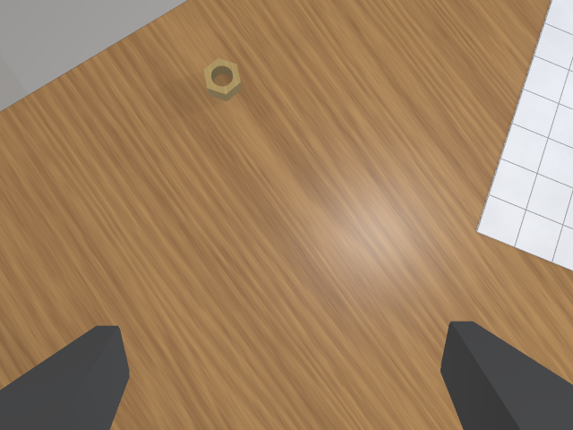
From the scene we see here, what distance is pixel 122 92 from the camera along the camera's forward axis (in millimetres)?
326

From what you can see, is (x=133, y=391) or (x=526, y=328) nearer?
(x=133, y=391)

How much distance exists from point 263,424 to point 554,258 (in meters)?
0.256

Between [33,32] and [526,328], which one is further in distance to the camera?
[33,32]

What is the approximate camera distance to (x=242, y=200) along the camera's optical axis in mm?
321

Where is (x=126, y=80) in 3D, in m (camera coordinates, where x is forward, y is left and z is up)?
(0.327, 0.124, 0.105)

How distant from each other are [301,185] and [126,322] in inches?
6.42

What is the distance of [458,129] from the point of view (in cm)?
34.1

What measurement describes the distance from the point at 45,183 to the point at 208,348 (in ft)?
0.564

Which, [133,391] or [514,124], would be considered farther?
[514,124]

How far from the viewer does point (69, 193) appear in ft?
1.026

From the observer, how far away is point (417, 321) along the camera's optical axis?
318 mm

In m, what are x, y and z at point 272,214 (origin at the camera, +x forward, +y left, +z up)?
(0.321, 0.011, 0.000)

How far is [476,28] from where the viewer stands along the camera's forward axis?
35.4cm

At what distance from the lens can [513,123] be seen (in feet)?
1.128

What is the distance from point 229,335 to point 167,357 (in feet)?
0.152

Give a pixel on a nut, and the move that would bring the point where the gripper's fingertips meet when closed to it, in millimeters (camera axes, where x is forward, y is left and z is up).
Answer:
(218, 70), offset (211, 52, 148)

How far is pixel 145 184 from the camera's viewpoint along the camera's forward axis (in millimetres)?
318
